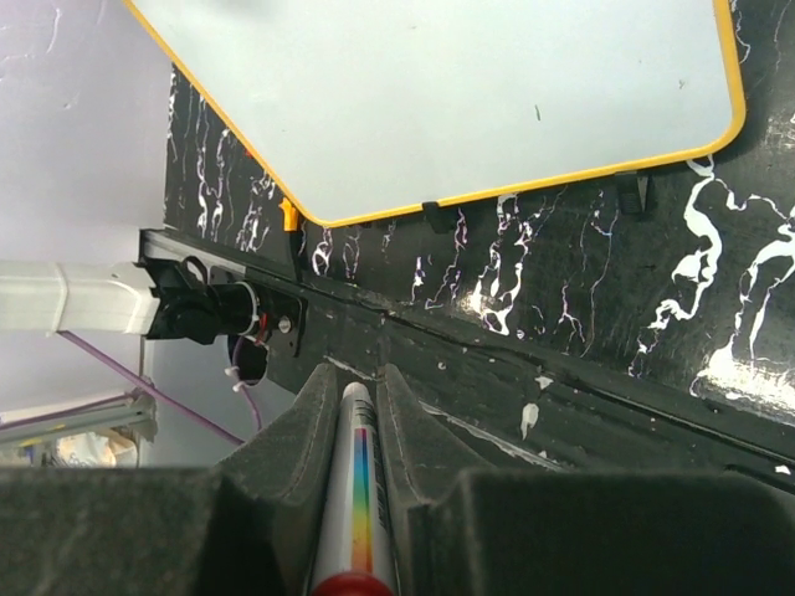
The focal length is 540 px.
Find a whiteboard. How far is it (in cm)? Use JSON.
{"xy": [401, 104], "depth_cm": 36.7}
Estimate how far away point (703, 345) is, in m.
0.332
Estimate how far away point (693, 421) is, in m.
0.339
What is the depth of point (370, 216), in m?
0.478
